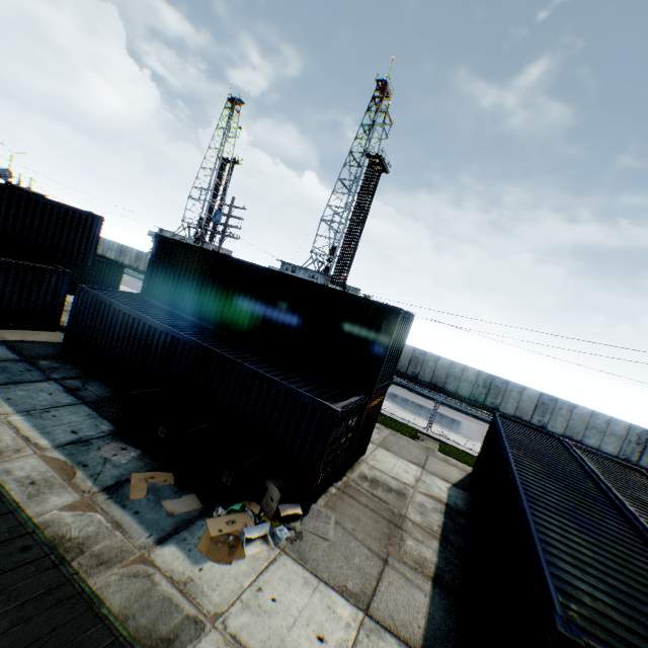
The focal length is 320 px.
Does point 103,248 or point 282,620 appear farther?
point 103,248

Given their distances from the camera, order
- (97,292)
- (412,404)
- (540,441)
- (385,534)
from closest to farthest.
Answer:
(385,534) < (540,441) < (97,292) < (412,404)

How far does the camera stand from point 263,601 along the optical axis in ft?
19.5

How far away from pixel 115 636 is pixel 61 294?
18.0 meters

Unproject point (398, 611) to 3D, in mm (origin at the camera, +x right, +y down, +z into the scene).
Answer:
(1526, 5887, 6645)

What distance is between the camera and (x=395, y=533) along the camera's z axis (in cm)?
901

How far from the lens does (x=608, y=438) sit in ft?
83.5

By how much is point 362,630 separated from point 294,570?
1.65 m

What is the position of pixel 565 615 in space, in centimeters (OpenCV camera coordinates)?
(293, 353, 393)

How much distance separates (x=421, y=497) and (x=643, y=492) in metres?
6.60

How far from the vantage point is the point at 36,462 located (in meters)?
7.48

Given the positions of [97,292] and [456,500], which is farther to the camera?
[97,292]

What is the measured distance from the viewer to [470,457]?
16.6 metres

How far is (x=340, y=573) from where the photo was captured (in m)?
7.10

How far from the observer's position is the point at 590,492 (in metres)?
8.49

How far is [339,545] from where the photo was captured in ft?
26.0

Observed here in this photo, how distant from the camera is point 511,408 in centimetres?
2827

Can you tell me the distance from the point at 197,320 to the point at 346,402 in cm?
793

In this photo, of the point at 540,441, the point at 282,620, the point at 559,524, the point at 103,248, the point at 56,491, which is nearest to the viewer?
the point at 282,620

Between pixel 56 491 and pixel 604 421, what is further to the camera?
pixel 604 421

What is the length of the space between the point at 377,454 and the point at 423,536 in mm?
4422

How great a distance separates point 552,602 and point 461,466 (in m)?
12.3

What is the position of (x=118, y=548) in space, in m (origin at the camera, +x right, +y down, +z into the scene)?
(-3.85, 4.21, 6.09)
